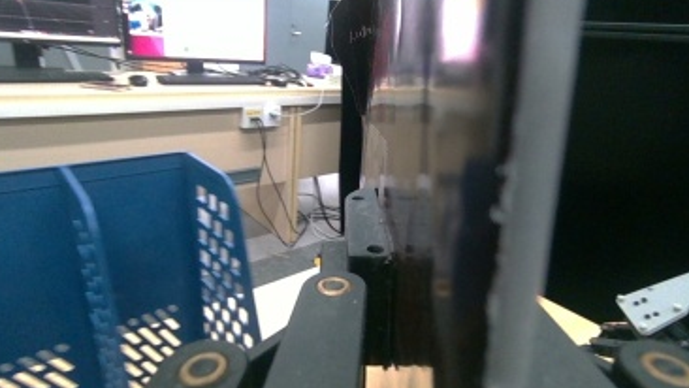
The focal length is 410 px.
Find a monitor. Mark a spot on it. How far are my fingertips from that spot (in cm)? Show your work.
Where the fingertips would meet: pixel (383, 221), depth ≈ 11.2 cm
Monitor: pixel (192, 14), depth ≈ 168.4 cm
Ahead = object depth − fingertip depth = 168.4 − 11.2 = 157.2 cm
Right of the fingertips ≈ -64.0 cm
Down from the fingertips ≈ -76.6 cm
Total distance = √(ahead² + right² + down²) = √(157.2² + (-64.0)² + (-76.6)²) = 186.2 cm
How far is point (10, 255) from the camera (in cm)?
26.0
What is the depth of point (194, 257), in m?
0.339
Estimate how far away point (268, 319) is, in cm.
55.4
